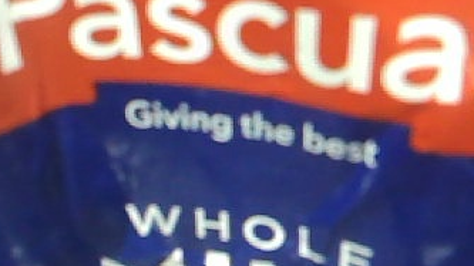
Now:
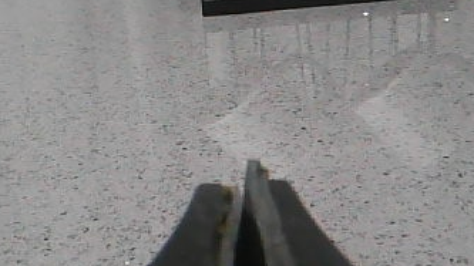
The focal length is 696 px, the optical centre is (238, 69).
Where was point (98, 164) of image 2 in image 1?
out of view
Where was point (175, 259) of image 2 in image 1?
on the gripper
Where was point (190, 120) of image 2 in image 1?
out of view
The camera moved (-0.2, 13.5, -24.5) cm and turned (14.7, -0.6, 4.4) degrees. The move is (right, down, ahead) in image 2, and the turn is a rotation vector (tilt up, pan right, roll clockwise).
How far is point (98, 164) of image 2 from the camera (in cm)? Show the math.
Match in image 1: out of view, so can't triangulate
Depth by eye ≈ 36.4 cm
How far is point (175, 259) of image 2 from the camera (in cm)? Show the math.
Match in image 1: it moves with the camera, so can't triangulate
Depth by eye ≈ 9.1 cm
